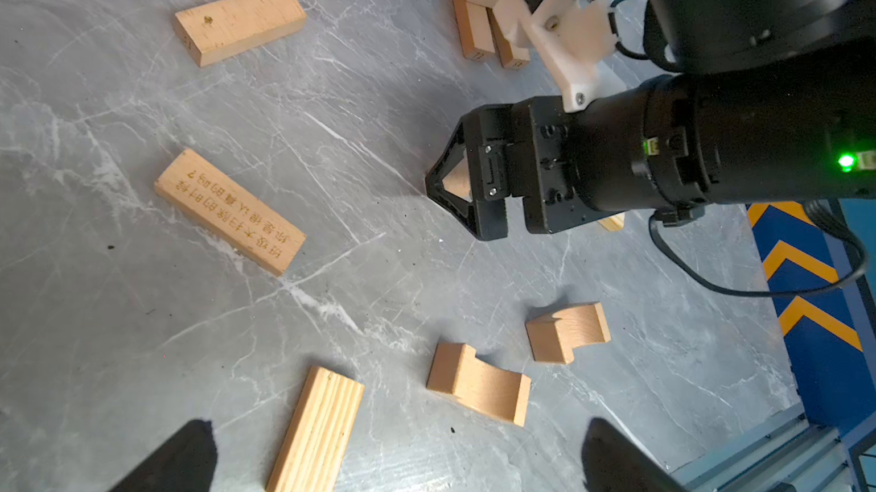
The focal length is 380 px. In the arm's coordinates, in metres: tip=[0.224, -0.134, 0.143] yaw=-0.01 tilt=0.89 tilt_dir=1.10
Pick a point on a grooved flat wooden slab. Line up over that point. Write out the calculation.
Grooved flat wooden slab: at (316, 439)
Where the gripper would land: (272, 393)
Error right in the picture ≈ 0.021 m
Error up in the picture ≈ -0.020 m
Picture right, in the arm's axes = (cos(yaw), sin(yaw)) = (cos(-0.01), sin(-0.01)) = (1.000, -0.010)
Picture up, in the arm's axes = (-sin(yaw), cos(yaw)) = (0.010, 1.000)
Move = error right · picture right + error up · picture up = 0.021 · (1.000, -0.010) + (-0.020) · (0.010, 1.000) = (0.021, -0.020) m
Goal = tip + move = (0.224, -0.134) + (0.021, -0.020) = (0.245, -0.154) m
Length of the move = √(0.021² + (-0.020)²) = 0.029 m
Lined up before moving (within 0.02 m)? 0.029 ≥ 0.02, so no
